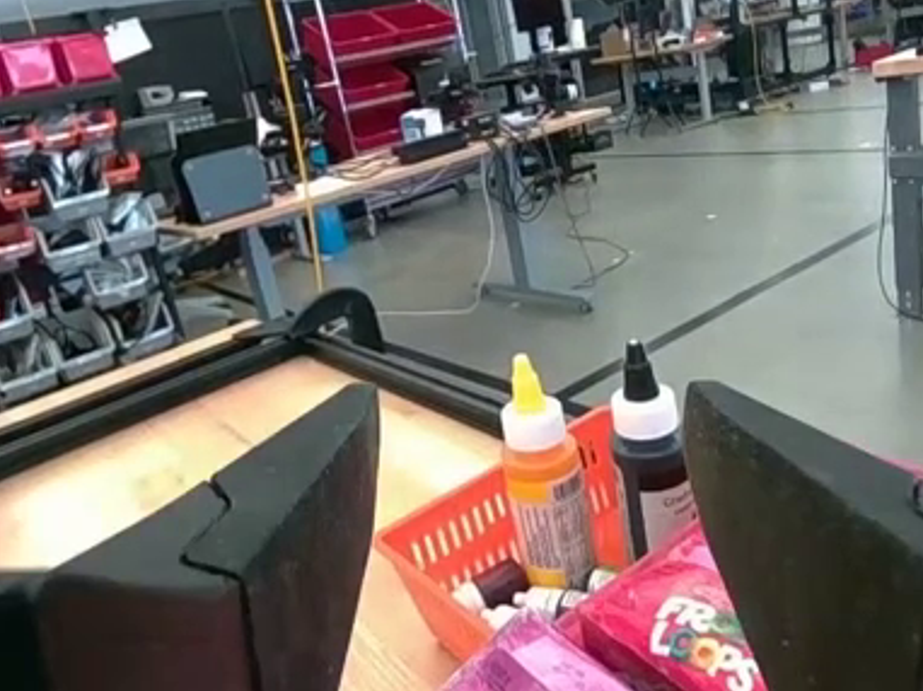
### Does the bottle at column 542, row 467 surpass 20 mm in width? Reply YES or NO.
YES

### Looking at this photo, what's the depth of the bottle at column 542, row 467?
338 mm

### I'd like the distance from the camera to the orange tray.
363 mm

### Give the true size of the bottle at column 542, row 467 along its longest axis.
106 mm

